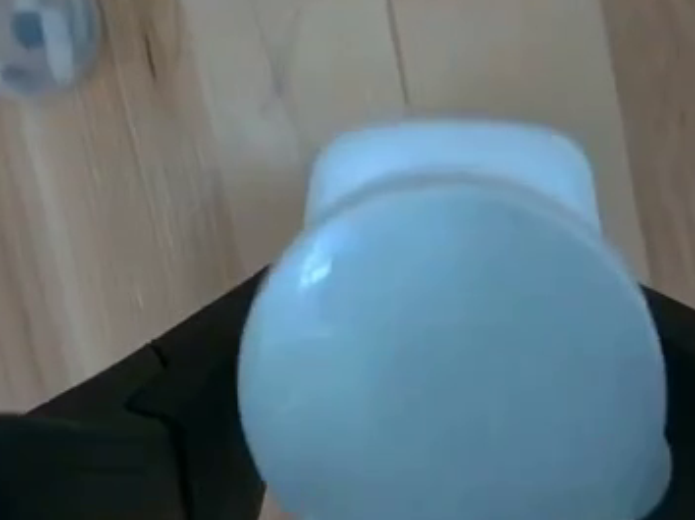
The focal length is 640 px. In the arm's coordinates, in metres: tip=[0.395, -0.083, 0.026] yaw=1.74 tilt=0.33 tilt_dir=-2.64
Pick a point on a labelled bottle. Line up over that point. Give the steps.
Labelled bottle: at (450, 348)
Where the gripper would land: (428, 292)
Error right in the image ≈ 0.003 m
Error up in the image ≈ 0.004 m
Image right, in the arm's axes = (cos(yaw), sin(yaw)) = (cos(1.74), sin(1.74)) = (-0.168, 0.986)
Image up, in the arm's axes = (-sin(yaw), cos(yaw)) = (-0.986, -0.168)
Move = error right · image right + error up · image up = 0.003 · (-0.168, 0.986) + 0.004 · (-0.986, -0.168) = (-0.004, 0.002) m
Target = tip + move = (0.395, -0.083) + (-0.004, 0.002) = (0.391, -0.081) m
Length of the move = √((-0.004)² + 0.002²) = 0.004 m
Already lined up (within 0.02 m)? 0.004 < 0.02, so yes
